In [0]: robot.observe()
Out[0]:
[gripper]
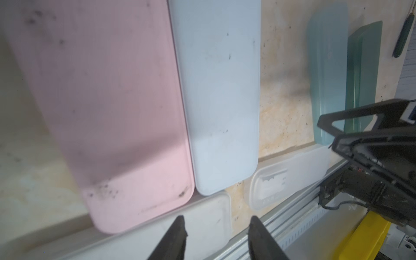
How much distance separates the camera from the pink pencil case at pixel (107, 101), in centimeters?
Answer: 9.7 centimeters
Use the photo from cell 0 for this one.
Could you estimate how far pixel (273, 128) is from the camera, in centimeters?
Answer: 22.5 centimeters
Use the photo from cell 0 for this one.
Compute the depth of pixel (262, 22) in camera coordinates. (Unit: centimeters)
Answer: 17.0 centimeters
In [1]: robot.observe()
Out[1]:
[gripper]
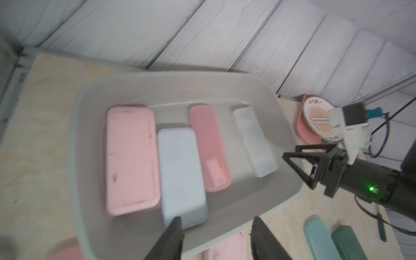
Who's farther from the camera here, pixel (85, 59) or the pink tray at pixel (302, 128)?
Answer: The pink tray at pixel (302, 128)
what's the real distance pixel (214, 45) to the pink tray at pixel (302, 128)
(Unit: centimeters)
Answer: 41.4 centimeters
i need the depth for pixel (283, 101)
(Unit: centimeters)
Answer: 54.9 centimeters
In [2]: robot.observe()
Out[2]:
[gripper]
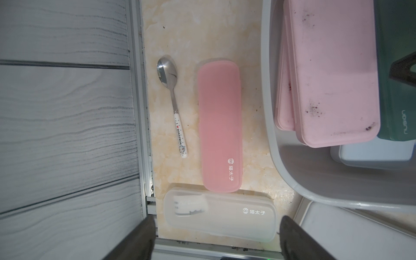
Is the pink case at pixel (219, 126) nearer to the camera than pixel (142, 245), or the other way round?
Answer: Pixel (142, 245)
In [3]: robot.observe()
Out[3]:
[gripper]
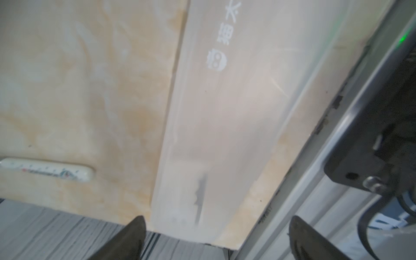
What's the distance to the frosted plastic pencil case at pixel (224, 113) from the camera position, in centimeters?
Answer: 10.9 centimeters
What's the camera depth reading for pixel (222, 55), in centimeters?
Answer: 9.2 centimeters
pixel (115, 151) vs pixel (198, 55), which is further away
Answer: Pixel (115, 151)
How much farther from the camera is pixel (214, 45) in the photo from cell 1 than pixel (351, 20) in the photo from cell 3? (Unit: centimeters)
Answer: 26.2 centimeters
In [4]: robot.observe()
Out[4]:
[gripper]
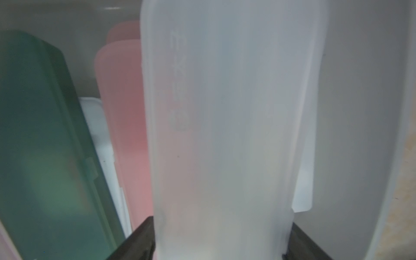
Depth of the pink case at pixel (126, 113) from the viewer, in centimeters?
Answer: 13.5 centimeters
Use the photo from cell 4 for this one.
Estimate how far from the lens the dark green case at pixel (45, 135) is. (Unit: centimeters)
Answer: 11.4 centimeters
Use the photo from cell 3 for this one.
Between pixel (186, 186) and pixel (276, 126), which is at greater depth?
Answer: Pixel (186, 186)
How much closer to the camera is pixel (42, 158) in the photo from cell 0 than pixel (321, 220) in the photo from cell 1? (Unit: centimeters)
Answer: 31.7 centimeters
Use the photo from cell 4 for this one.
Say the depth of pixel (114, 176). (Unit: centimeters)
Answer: 14.3 centimeters
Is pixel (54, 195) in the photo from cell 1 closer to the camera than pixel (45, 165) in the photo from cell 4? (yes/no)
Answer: No
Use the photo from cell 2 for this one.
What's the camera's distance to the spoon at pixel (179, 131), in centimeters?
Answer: 27.8 centimeters
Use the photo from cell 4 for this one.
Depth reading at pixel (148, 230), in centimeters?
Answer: 8.0 centimeters
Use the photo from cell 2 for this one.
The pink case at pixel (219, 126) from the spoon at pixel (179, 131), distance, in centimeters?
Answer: 7.9 centimeters
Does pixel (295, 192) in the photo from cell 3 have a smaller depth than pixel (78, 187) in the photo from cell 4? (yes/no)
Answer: No
